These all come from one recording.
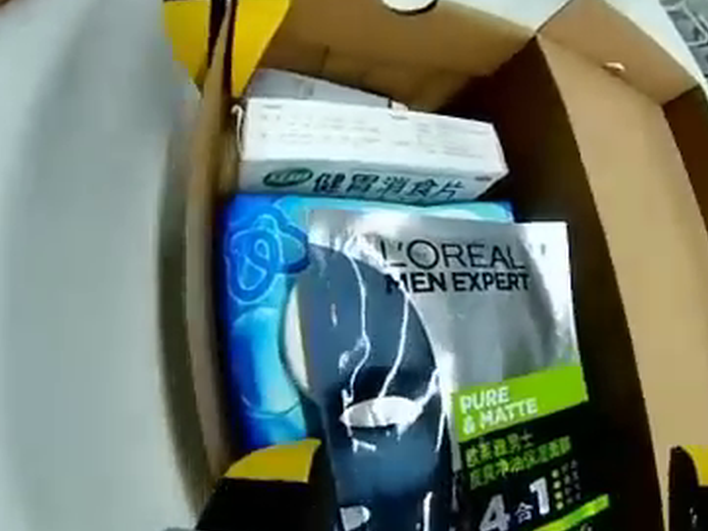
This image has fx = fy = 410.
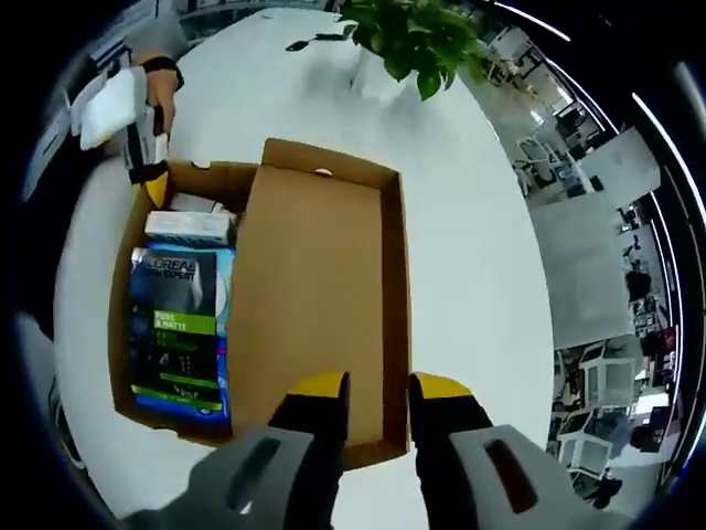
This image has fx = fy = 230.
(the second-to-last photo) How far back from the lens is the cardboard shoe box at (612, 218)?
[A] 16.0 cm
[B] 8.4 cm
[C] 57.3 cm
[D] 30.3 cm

A

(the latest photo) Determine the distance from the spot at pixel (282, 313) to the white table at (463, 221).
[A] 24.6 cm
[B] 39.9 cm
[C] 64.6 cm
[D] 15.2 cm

B

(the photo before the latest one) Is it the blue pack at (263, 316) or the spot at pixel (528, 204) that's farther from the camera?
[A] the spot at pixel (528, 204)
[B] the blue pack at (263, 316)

A

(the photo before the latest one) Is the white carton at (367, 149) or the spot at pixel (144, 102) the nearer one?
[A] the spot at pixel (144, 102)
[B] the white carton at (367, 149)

B

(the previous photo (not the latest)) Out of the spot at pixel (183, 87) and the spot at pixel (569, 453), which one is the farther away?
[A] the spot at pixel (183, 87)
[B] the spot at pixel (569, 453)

A

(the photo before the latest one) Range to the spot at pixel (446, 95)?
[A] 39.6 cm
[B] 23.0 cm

B

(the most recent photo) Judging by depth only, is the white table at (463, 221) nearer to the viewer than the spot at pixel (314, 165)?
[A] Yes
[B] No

B

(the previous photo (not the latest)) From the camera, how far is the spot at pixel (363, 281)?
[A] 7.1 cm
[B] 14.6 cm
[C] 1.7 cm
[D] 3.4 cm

B

